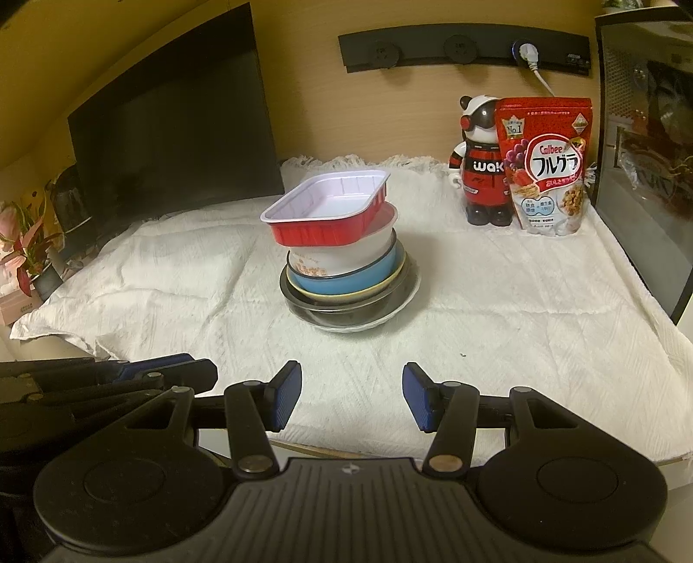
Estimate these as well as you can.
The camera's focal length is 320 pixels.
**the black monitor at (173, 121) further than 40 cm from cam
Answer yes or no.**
Yes

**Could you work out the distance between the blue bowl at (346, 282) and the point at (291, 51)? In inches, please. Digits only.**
22

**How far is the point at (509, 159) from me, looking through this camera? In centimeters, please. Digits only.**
45

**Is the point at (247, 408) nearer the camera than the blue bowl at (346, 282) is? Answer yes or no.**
Yes

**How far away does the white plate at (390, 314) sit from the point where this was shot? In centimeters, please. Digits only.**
37

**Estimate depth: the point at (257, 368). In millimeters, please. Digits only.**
395

